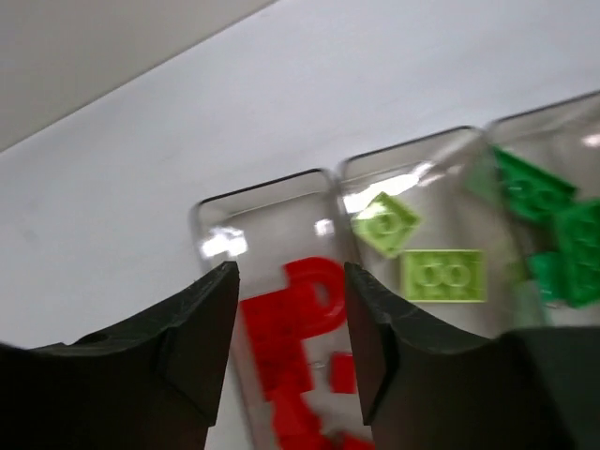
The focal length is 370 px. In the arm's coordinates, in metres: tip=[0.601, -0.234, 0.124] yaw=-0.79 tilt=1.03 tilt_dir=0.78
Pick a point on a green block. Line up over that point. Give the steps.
Green block: at (436, 276)
Going straight down, the gripper lands at: (294, 274)
Offset right in the image: about 0.087 m
Offset up in the image: about -0.002 m
Image right, in the arm's axes = (cos(yaw), sin(yaw)) = (cos(-0.79), sin(-0.79)) = (0.704, -0.710)
Image up, in the arm's axes = (-sin(yaw), cos(yaw)) = (0.710, 0.704)
Move = offset right * image right + offset up * image up = 0.087 * (0.704, -0.710) + (-0.002) * (0.710, 0.704) = (0.060, -0.063) m
Goal = tip + move = (0.601, -0.234) + (0.060, -0.063) = (0.661, -0.297) m
Length of the move = sqrt(0.060^2 + (-0.063)^2) = 0.087 m
Lined up before moving (within 0.02 m)? 0.087 >= 0.02, so no
